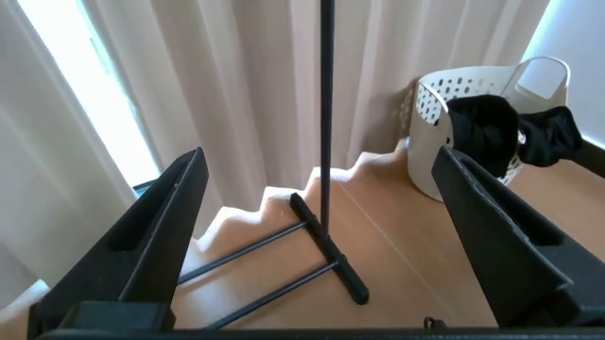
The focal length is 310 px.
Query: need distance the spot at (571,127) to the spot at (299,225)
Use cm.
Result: 77.7
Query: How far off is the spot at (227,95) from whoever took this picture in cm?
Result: 70.2
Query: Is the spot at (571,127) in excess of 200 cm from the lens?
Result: no
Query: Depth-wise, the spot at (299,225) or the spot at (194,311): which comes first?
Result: spot at (194,311)
